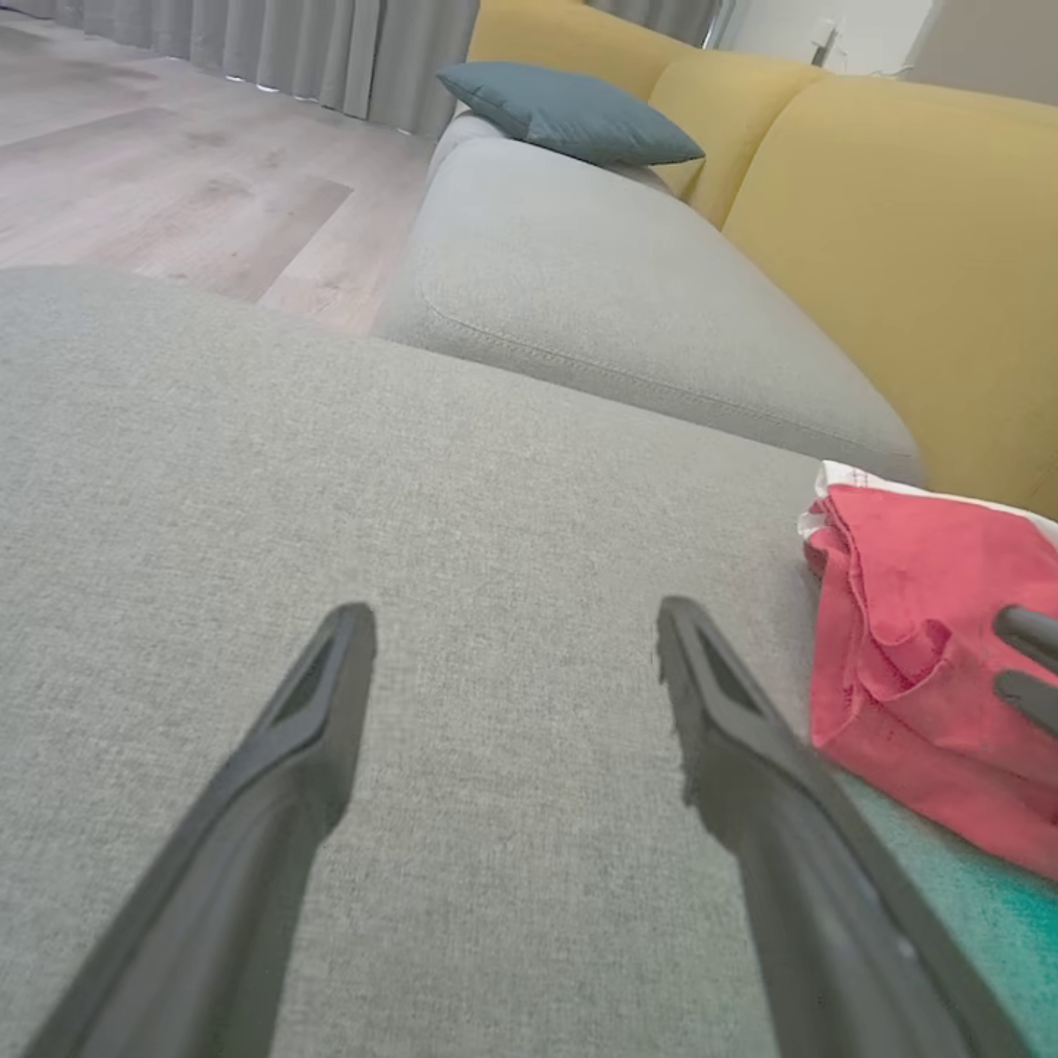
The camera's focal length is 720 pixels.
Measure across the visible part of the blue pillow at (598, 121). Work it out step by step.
Real size ≈ 65.5 cm
Opposite edges: (441, 71), (702, 155)
Size in pixels = √((702 - 441)² + (155 - 71)²) = 274 px
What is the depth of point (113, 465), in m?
0.264
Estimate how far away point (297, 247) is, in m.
1.628
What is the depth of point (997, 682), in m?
0.227
